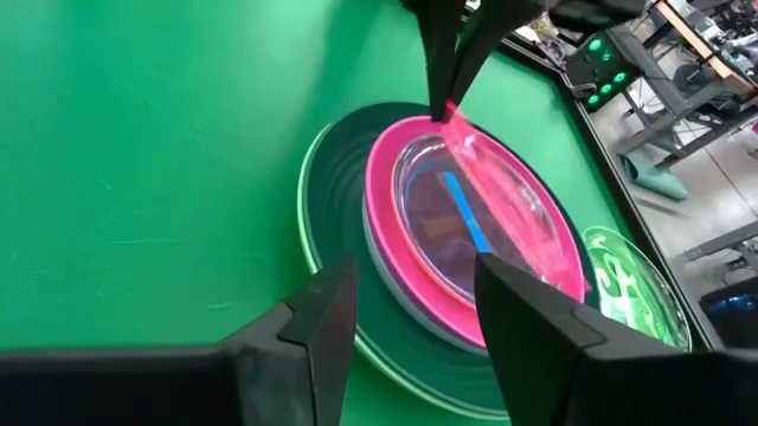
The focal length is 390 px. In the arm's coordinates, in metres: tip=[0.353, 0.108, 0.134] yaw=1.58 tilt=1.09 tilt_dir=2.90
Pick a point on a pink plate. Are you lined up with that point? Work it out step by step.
Pink plate: at (443, 302)
Spot straight below the gripper: (289, 393)
Offset right in the picture ≈ 0.069 m
Offset up in the picture ≈ 0.046 m
Picture right, in the arm's axes = (cos(yaw), sin(yaw)) = (cos(1.58), sin(1.58)) = (-0.009, 1.000)
Picture up, in the arm's axes = (-sin(yaw), cos(yaw)) = (-1.000, -0.009)
Move = offset right * picture right + offset up * picture up = 0.069 * (-0.009, 1.000) + 0.046 * (-1.000, -0.009) = (-0.047, 0.069) m
Target = tip + move = (0.353, 0.108) + (-0.047, 0.069) = (0.306, 0.177) m
Distance to move = sqrt((-0.047)^2 + 0.069^2) = 0.083 m
Lined up (within 0.02 m)? 0.083 >= 0.02, so no
